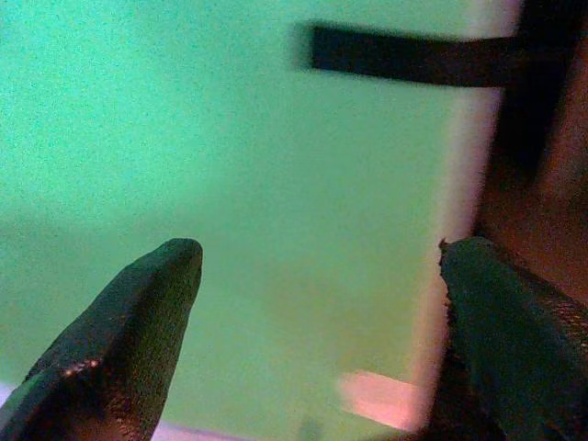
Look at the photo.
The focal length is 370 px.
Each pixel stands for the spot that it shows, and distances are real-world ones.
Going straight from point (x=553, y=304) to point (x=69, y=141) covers 9.6 in.
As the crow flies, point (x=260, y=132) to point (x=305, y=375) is 6.9 in.
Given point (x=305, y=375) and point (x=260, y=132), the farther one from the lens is point (x=305, y=375).
